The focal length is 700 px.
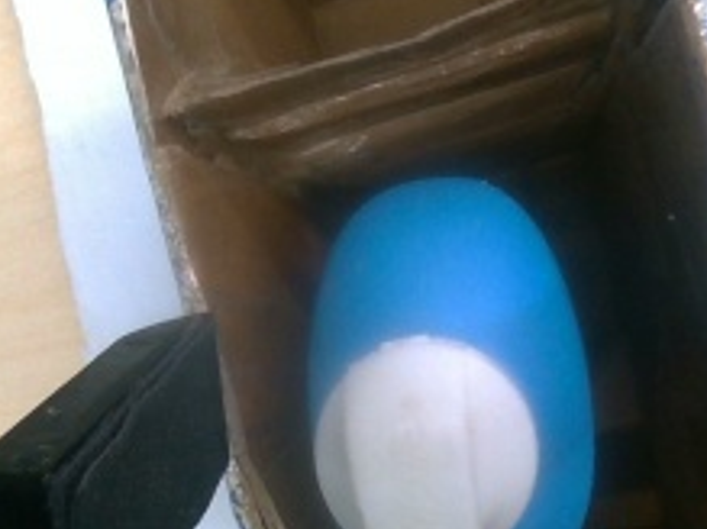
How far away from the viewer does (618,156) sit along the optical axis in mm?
201

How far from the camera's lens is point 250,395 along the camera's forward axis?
14.2cm

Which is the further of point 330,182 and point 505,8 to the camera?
point 330,182

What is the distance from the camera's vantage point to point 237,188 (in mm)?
167

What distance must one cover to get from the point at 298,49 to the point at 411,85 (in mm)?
118

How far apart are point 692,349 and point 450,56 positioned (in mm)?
88

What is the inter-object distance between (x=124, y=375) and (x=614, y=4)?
0.376 feet

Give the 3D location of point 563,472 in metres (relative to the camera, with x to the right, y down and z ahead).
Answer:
(0.035, 0.035, 0.113)

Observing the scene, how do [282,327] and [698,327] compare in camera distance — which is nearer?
[698,327]

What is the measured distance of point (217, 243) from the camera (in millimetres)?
150

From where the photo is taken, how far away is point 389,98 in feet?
0.547

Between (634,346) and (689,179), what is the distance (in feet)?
0.395

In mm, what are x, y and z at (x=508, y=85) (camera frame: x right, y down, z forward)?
(39, -44, 173)

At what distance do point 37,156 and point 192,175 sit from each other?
0.788ft

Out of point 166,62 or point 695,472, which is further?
point 695,472

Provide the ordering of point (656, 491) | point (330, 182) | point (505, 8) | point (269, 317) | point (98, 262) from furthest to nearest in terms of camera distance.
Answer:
point (98, 262)
point (656, 491)
point (330, 182)
point (269, 317)
point (505, 8)

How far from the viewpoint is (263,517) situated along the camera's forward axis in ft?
0.437

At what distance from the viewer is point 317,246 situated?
0.208m

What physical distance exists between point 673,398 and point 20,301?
298 millimetres

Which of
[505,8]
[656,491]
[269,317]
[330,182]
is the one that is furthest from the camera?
[656,491]

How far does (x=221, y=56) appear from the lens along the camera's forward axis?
172 mm

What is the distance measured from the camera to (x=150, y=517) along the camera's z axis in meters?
0.077

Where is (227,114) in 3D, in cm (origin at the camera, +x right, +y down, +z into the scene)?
(-2.6, -3.1, 15.4)
